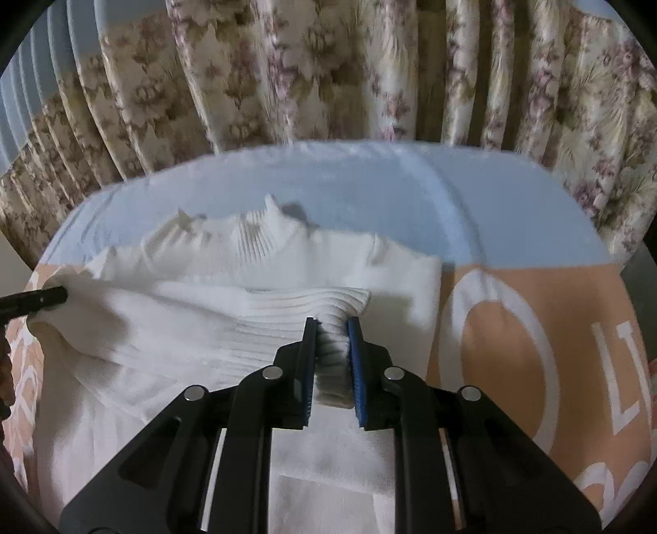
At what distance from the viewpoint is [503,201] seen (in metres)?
0.23

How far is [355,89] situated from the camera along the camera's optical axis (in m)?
0.46

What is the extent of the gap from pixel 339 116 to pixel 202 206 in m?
0.40

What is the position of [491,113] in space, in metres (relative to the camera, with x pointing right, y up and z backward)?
(0.331, 0.305, -0.369)

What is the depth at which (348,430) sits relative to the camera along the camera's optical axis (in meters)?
0.12

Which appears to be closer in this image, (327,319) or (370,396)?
(370,396)

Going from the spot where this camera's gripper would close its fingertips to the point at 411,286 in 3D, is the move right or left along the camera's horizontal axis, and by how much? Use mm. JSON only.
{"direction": "right", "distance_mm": 55}

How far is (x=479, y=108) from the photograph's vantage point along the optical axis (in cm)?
37.7

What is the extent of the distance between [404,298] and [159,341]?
0.18 m

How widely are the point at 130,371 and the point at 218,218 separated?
0.18 metres

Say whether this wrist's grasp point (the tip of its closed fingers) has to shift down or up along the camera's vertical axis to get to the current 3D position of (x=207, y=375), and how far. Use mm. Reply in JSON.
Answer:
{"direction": "down", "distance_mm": 37}

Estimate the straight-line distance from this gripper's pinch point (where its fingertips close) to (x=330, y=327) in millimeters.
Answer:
8

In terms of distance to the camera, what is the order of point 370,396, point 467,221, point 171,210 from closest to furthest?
1. point 370,396
2. point 467,221
3. point 171,210

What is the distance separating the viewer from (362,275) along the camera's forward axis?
176mm

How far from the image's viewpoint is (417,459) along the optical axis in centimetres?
4.4

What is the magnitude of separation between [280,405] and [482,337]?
14.0 cm

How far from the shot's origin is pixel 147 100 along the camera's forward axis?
412 millimetres

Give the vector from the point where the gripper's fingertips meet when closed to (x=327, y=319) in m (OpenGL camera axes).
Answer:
(-0.002, 0.007, 0.000)

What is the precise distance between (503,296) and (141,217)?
43.9 cm

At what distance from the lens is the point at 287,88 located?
1.270 ft

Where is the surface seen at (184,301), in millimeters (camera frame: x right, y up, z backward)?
(-119, -32, -184)

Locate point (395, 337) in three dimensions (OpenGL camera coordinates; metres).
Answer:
(0.039, -0.044, -0.143)

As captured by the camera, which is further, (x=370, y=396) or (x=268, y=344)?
(x=268, y=344)

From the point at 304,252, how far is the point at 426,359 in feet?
0.39

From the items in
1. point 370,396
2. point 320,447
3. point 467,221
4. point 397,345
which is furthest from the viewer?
point 467,221

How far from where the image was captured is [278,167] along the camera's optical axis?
1.024 feet

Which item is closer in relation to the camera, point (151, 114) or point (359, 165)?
point (359, 165)
